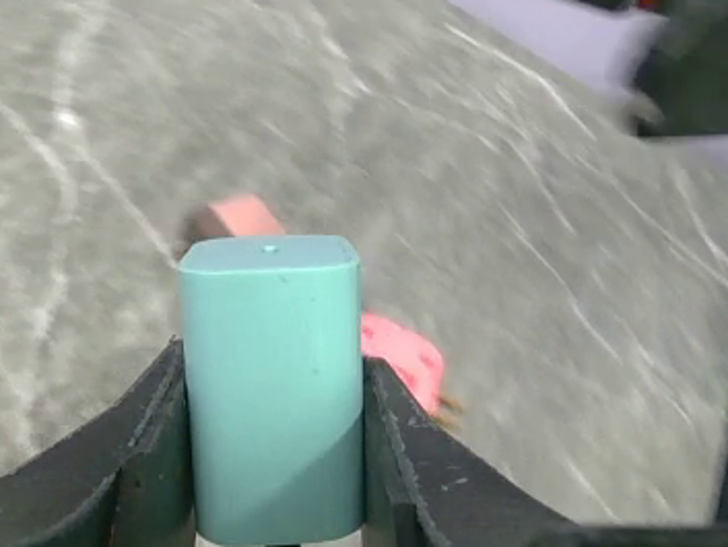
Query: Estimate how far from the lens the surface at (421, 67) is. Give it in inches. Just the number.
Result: 25.0
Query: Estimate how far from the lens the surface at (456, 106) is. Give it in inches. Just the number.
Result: 24.2
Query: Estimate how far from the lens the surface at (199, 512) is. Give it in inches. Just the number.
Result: 4.6
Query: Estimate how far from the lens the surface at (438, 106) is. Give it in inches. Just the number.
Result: 23.9
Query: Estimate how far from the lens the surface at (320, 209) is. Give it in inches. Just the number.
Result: 19.5
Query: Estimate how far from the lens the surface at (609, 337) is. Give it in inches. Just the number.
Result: 20.3
